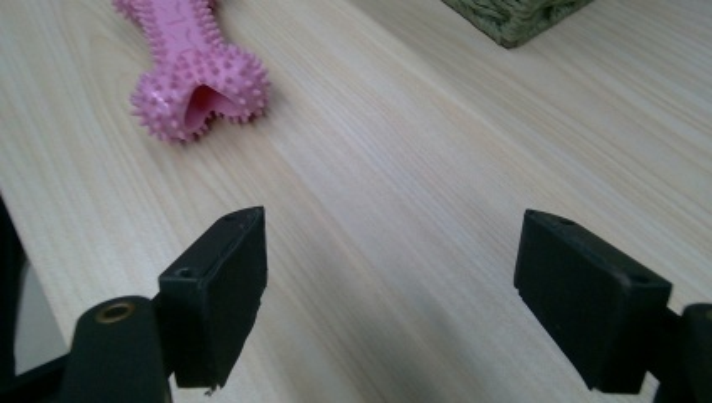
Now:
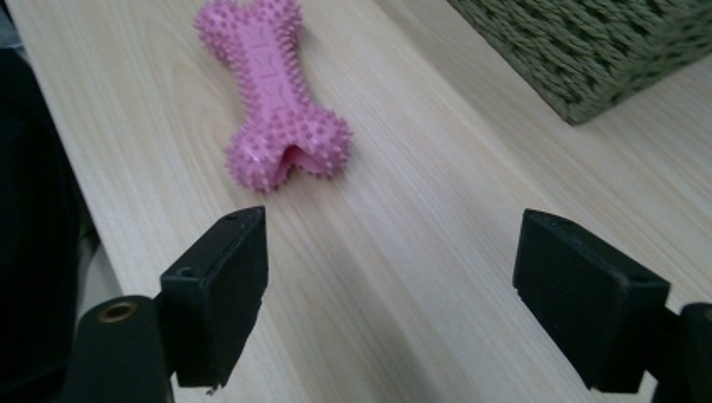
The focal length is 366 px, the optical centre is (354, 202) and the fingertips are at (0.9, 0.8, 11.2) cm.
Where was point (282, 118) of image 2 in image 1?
[189, 59]
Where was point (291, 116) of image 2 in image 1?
[198, 56]
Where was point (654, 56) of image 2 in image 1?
out of view
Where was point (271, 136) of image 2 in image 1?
[176, 77]
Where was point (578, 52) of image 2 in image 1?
out of view
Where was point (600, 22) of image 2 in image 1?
out of view
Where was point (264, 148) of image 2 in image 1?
[168, 88]
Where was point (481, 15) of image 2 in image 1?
out of view
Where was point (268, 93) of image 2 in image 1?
[175, 38]
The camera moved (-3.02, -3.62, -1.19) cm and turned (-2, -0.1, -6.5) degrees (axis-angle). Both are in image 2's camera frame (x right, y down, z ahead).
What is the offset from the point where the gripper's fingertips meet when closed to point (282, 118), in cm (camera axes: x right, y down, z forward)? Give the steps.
In image 1: (189, 59)
Lens distortion: small
Without the rotation = (189, 59) rotated by (2, 0.1, 6.5) degrees = (205, 26)
Shift in y = 26 − 118 = -92 px
Pixels from centre = 26 − 202 = -176 px
Depth = (focal length × move down − pixels from centre × move ahead) ÷ shift = (366 × (-3.62) − (-176) × (-1.19)) ÷ (-92) = (-1324.92 − 209.44) ÷ (-92) = -1534.36 ÷ (-92) = 16.7 cm
Right of the camera = (x − centre x) × depth ÷ focal length = (282 − 354) × 16.7 ÷ 366 = -3.3 cm
Down from the camera = (y − centre y) × depth ÷ focal length = (118 − 202) × 16.7 ÷ 366 = -3.8 cm
From the fingertips = (right, down, depth) − fingertips = (-3.3, -3.8, 16.7) − (0.9, 0.8, 11.2) = (-4.2, -4.6, 5.5) cm
Between the fingers? no
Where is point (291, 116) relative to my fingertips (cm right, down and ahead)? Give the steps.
In image 1: (198, 56)
Lens distortion: small
Without the rotation = (198, 56) rotated by (2, 0.1, 6.5) degrees = (215, 24)
Shift in y = 24 − 116 = -92 px
Pixels from centre = 24 − 202 = -178 px
Depth = (focal length × move down − pixels from centre × move ahead) ÷ shift = (366 × (-3.62) − (-178) × (-1.19)) ÷ (-92) = (-1324.92 − 211.82) ÷ (-92) = -1536.74 ÷ (-92) = 16.7 cm
Right of the camera = (x − centre x) × depth ÷ focal length = (291 − 354) × 16.7 ÷ 366 = -2.9 cm
Down from the camera = (y − centre y) × depth ÷ focal length = (116 − 202) × 16.7 ÷ 366 = -3.9 cm
From the fingertips = (right, down, depth) − fingertips = (-2.9, -3.9, 16.7) − (0.9, 0.8, 11.2) = (-3.8, -4.7, 5.5) cm
Between the fingers? no
